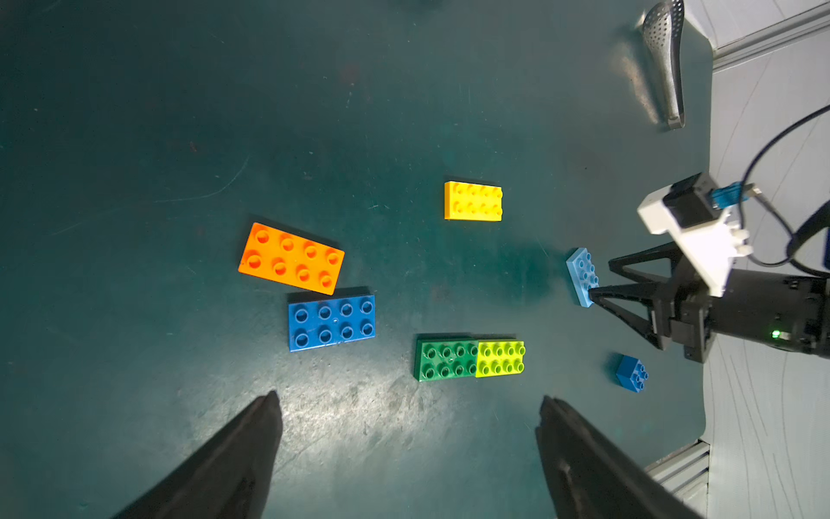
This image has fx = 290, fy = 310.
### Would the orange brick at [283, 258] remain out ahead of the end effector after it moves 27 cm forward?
no

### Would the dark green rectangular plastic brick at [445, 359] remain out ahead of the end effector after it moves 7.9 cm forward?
yes

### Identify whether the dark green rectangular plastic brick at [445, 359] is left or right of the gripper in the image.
right

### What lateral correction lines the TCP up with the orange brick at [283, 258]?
left: 9.0 cm

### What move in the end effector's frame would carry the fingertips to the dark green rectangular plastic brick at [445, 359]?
right: 3.0 cm, down: 10.9 cm, forward: 13.1 cm

